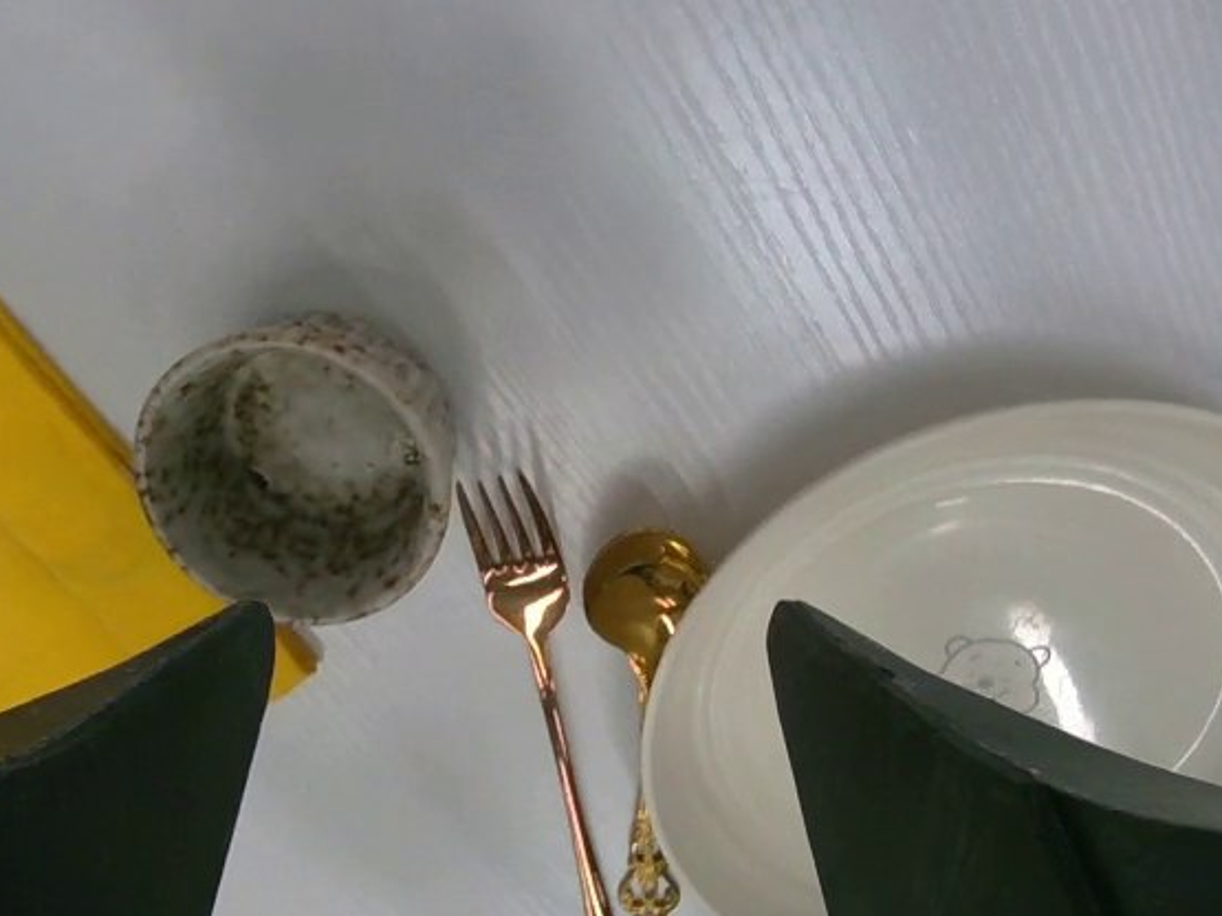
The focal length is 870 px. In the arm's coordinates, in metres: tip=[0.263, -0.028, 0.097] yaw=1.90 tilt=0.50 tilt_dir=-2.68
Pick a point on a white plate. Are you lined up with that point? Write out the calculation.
White plate: at (980, 670)
Spot straight below the gripper: (544, 461)
Offset right in the image ≈ 0.127 m
Offset up in the image ≈ -0.060 m
Image right, in the arm's axes = (cos(yaw), sin(yaw)) = (cos(1.90), sin(1.90)) = (-0.323, 0.946)
Image up, in the arm's axes = (-sin(yaw), cos(yaw)) = (-0.946, -0.323)
Move = offset right × image right + offset up × image up = 0.127 × (-0.323, 0.946) + (-0.060) × (-0.946, -0.323) = (0.016, 0.140) m
Goal = tip + move = (0.263, -0.028) + (0.016, 0.140) = (0.279, 0.112) m
Length of the move = √(0.016² + 0.140²) = 0.141 m
Lined up (within 0.02 m)? 0.141 ≥ 0.02, so no
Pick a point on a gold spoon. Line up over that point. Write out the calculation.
Gold spoon: at (639, 591)
Spot straight below the gripper: (544, 461)
Offset right in the image ≈ 0.026 m
Offset up in the image ≈ -0.030 m
Image right, in the arm's axes = (cos(yaw), sin(yaw)) = (cos(1.90), sin(1.90)) = (-0.323, 0.946)
Image up, in the arm's axes = (-sin(yaw), cos(yaw)) = (-0.946, -0.323)
Move = offset right × image right + offset up × image up = 0.026 × (-0.323, 0.946) + (-0.030) × (-0.946, -0.323) = (0.020, 0.034) m
Goal = tip + move = (0.263, -0.028) + (0.020, 0.034) = (0.283, 0.006) m
Length of the move = √(0.020² + 0.034²) = 0.039 m
Lined up to begin with (within 0.02 m)? 0.039 ≥ 0.02, so no
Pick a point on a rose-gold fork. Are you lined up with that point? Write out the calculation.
Rose-gold fork: at (544, 714)
Spot straight below the gripper: (544, 461)
Offset right in the image ≈ 0.001 m
Offset up in the image ≈ -0.080 m
Image right, in the arm's axes = (cos(yaw), sin(yaw)) = (cos(1.90), sin(1.90)) = (-0.323, 0.946)
Image up, in the arm's axes = (-sin(yaw), cos(yaw)) = (-0.946, -0.323)
Move = offset right × image right + offset up × image up = 0.001 × (-0.323, 0.946) + (-0.080) × (-0.946, -0.323) = (0.075, 0.027) m
Goal = tip + move = (0.263, -0.028) + (0.075, 0.027) = (0.338, -0.001) m
Length of the move = √(0.075² + 0.027²) = 0.080 m
Lined up (within 0.02 m)? 0.080 ≥ 0.02, so no
